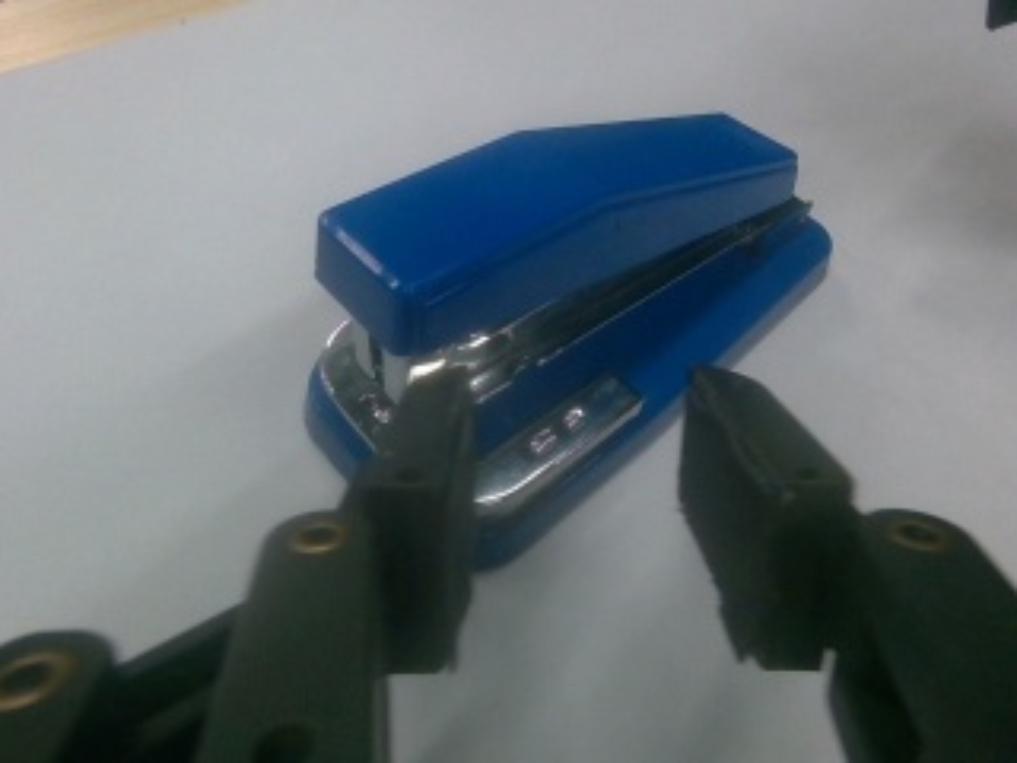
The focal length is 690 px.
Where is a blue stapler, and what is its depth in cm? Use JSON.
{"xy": [573, 262], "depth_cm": 11.5}
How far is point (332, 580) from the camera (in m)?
0.06
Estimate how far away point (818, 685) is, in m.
0.12
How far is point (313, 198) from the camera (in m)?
0.19
